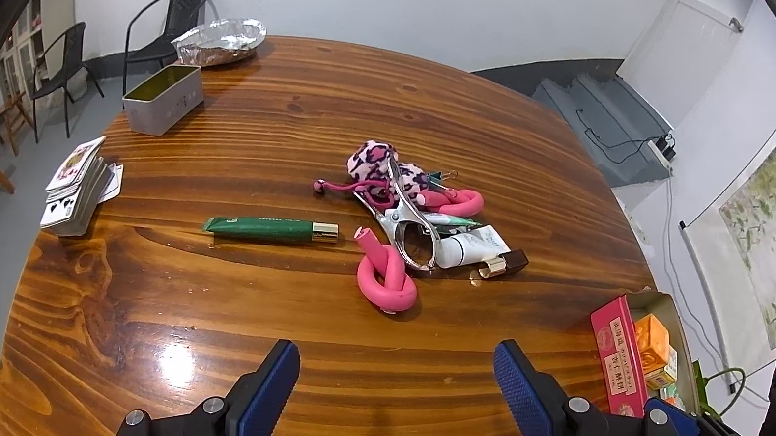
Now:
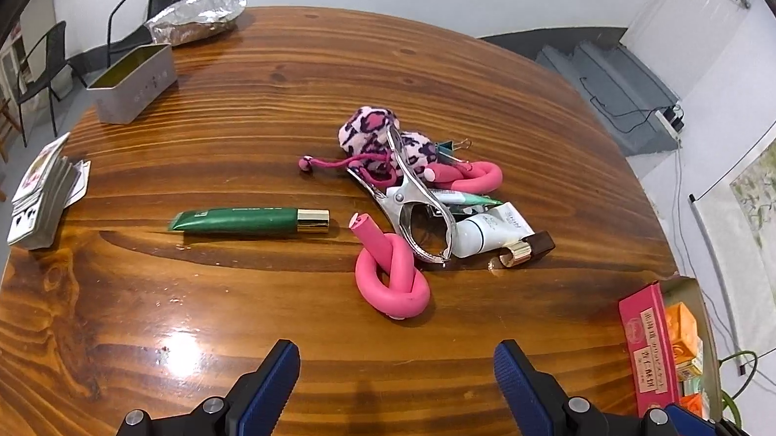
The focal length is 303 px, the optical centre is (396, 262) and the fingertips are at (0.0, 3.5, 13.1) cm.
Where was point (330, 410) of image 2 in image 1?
[330, 384]
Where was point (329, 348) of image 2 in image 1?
[331, 334]
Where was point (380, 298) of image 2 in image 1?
[376, 294]
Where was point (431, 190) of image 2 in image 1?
[421, 212]
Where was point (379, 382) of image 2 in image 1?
[371, 363]
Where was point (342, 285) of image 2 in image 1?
[345, 285]
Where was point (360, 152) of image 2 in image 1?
[365, 179]
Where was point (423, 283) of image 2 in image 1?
[412, 286]
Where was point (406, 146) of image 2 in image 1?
[403, 175]
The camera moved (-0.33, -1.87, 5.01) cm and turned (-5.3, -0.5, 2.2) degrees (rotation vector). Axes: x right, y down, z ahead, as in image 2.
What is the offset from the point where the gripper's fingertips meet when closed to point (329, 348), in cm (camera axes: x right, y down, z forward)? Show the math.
In image 1: (331, 334)
Lens distortion: small
With the camera's turn undone = (331, 334) rotated by (5.3, 0.5, -2.2) degrees = (337, 307)
Parallax in y = 307 - 348 = -41 px
Pixels from centre = 307 - 262 = 45 px
Depth = (focal length × move down - pixels from centre × move ahead) / parallax = (303 × (-1.87) - 45 × 5.01) / (-41) = (-566.61 - 225.45) / (-41) = -792.06 / (-41) = 19.3 cm
Right of the camera ≈ -4.5 cm
Down from the camera ≈ 5.8 cm
From the fingertips = (right, down, depth) - fingertips = (-4.5, 5.8, 19.3) - (0.0, 3.5, 13.1) = (-4.5, 2.3, 6.2) cm
Between the fingers? no
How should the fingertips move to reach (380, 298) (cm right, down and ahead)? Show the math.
In image 1: (376, 294)
Lens distortion: small
With the camera's turn undone = (376, 294) rotated by (5.3, 0.5, -2.2) degrees = (379, 267)
Parallax in y = 267 - 298 = -31 px
Pixels from centre = 267 - 262 = 5 px
Depth = (focal length × move down - pixels from centre × move ahead) / parallax = (303 × (-1.87) - 5 × 5.01) / (-31) = (-566.61 - 25.05) / (-31) = -591.66 / (-31) = 19.1 cm
Right of the camera = (x - centre x) × depth / focal length = (380 - 396) × 19.1 / 303 = -1.0 cm
Down from the camera = (y - centre y) × depth / focal length = (298 - 262) × 19.1 / 303 = 2.3 cm
From the fingertips = (right, down, depth) - fingertips = (-1.0, 2.3, 19.1) - (0.0, 3.5, 13.1) = (-1.0, -1.2, 6.0) cm
Between the fingers? no
